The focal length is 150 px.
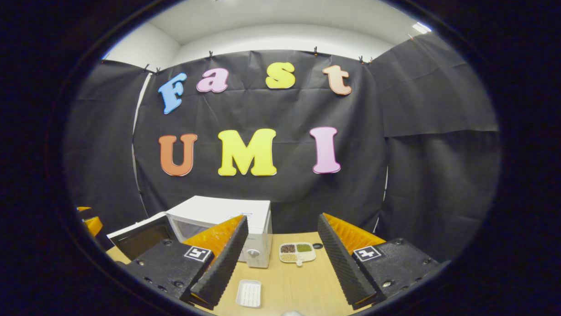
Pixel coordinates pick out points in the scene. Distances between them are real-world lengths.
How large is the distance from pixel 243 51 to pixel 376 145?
1.23 metres

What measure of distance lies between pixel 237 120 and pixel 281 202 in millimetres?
619

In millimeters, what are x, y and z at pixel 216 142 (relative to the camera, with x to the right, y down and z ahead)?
(-390, -106, 826)

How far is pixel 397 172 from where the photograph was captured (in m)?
0.71

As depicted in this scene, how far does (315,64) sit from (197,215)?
1254 mm

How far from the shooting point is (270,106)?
0.85 m

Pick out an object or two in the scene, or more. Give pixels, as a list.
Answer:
- small white tray (249,293)

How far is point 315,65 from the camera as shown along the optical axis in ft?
2.83

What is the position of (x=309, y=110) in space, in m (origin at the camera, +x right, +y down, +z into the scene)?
(0.181, -0.331, 0.852)

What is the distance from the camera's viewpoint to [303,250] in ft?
1.75

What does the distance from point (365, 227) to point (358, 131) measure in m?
0.78

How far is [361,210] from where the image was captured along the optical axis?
2.700ft

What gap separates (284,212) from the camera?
32.33 inches

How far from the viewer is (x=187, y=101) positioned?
2.574ft

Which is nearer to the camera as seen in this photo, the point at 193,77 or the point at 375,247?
the point at 375,247

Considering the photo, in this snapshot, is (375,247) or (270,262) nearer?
(375,247)

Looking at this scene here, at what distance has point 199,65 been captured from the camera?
0.76 metres

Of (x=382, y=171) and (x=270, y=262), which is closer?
(x=270, y=262)
